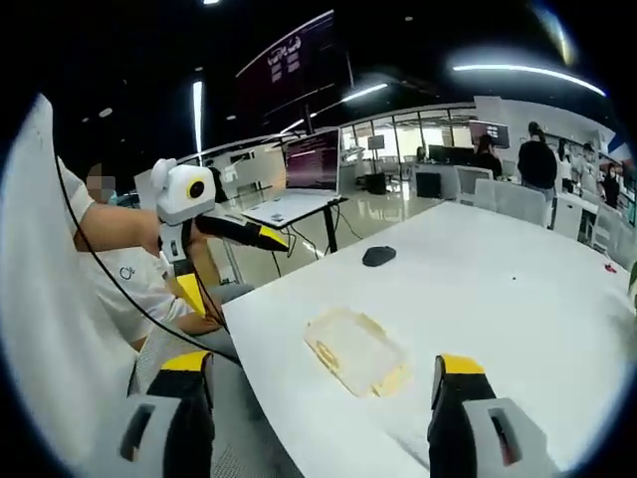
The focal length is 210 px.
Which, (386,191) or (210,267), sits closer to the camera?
(210,267)

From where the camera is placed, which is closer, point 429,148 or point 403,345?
point 403,345

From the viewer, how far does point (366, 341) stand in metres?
0.335

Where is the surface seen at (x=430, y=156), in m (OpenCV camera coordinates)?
(2.601, -2.291, 4.047)

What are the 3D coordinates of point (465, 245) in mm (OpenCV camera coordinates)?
(466, -28, 555)

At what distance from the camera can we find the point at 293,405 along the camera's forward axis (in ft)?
0.802

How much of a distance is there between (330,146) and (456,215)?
2.046 feet

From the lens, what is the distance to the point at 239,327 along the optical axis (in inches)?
16.52

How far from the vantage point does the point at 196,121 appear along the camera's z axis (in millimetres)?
2913

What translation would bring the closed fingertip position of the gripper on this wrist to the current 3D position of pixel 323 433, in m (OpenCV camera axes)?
(-0.006, 0.178, 0.071)

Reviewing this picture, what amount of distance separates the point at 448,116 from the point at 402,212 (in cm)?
331.2

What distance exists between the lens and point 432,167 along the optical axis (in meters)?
3.747

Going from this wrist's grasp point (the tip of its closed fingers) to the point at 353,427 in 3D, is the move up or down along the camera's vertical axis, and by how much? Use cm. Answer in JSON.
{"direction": "down", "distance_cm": 16.9}

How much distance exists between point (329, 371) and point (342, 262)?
348 mm

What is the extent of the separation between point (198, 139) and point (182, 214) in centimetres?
543.3

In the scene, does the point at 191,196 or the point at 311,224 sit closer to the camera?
the point at 191,196

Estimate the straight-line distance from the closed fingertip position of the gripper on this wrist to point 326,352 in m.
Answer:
0.193

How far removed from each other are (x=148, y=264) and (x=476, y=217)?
4.518 ft

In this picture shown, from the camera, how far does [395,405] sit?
0.216 m

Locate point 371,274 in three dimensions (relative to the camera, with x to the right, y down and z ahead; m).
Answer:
(0.131, 0.051, 0.517)

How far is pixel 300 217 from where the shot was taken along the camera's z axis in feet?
2.027

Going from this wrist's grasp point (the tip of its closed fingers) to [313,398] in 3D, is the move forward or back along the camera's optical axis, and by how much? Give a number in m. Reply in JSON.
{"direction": "forward", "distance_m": 0.124}

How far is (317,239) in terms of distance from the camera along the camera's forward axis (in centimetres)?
280.9

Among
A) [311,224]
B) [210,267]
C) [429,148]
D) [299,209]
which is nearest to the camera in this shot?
[299,209]

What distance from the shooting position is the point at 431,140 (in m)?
4.185

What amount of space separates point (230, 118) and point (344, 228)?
3613 millimetres

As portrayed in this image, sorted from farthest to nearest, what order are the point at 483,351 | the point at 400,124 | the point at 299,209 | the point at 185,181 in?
1. the point at 400,124
2. the point at 299,209
3. the point at 483,351
4. the point at 185,181
